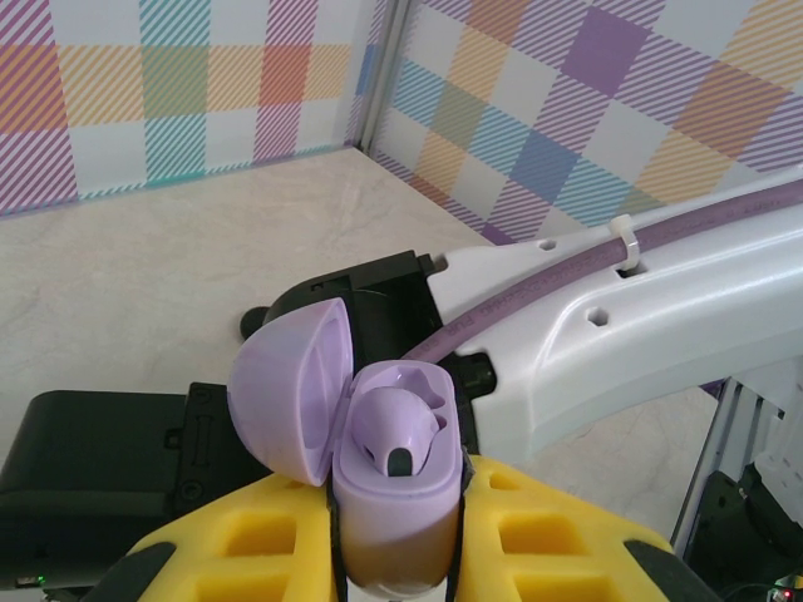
Looking at the lid, how wide is it? (in m) 0.021
